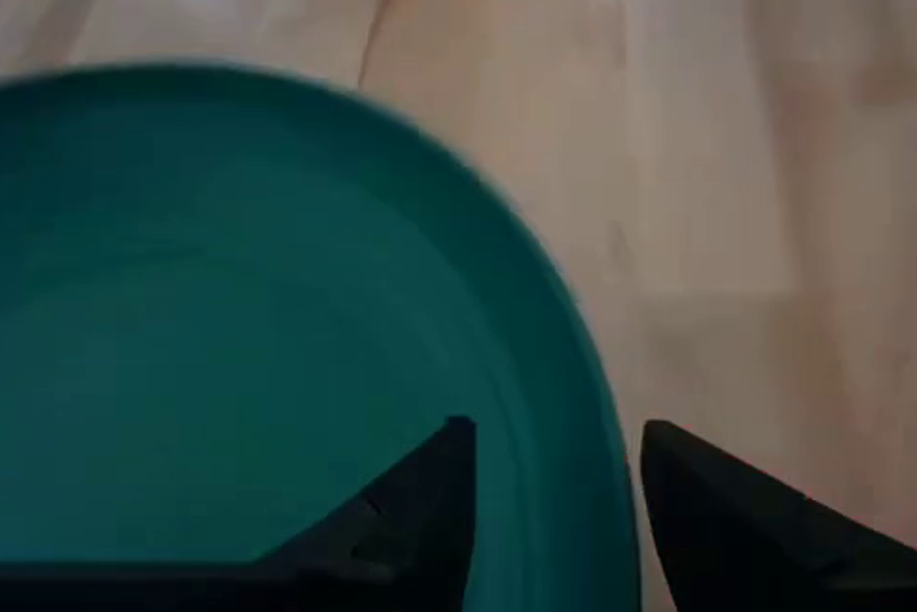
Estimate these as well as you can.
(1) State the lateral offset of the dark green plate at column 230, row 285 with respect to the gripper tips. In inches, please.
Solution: Left 3in.
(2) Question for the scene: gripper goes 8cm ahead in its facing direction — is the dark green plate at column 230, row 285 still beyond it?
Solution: No.
